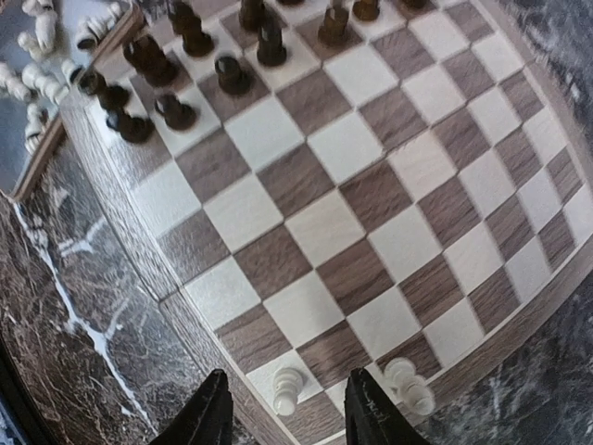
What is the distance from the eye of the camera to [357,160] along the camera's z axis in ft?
0.503

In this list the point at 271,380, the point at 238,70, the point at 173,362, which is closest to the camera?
the point at 238,70

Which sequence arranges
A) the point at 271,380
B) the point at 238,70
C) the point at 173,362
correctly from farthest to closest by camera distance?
the point at 173,362
the point at 271,380
the point at 238,70

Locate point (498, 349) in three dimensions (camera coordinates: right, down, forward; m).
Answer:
(0.125, 0.076, 0.151)

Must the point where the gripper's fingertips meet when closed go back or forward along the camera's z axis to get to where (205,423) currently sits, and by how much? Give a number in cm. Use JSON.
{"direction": "back", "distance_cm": 2.7}

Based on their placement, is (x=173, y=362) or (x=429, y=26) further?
(x=173, y=362)

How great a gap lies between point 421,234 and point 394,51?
0.332 feet

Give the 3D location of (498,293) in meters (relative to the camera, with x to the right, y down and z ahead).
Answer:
(0.120, 0.040, 0.151)

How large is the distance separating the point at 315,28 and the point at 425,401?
19.3 centimetres

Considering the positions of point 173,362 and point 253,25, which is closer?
point 253,25

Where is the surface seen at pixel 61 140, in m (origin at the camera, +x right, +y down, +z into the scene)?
(-0.160, -0.058, 0.180)

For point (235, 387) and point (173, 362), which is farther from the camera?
point (173, 362)

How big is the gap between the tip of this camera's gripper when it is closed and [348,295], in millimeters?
69

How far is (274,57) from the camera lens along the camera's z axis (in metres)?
0.147

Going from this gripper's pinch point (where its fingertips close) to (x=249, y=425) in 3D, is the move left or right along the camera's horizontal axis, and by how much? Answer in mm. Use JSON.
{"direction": "left", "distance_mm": 22}

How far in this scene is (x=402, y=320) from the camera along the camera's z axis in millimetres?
153

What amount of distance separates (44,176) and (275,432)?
22.9 centimetres

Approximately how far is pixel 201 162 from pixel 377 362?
0.138m

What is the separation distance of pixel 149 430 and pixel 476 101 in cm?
30.8

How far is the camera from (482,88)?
15.2 cm

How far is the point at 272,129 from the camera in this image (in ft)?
0.505

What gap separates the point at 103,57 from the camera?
16.9cm

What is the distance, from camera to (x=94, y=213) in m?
0.181

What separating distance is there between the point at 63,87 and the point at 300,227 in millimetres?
186

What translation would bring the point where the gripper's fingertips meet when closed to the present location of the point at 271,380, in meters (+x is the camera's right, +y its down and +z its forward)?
(-0.009, 0.031, 0.061)

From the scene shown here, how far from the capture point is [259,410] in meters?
0.154

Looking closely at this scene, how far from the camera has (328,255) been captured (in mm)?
154
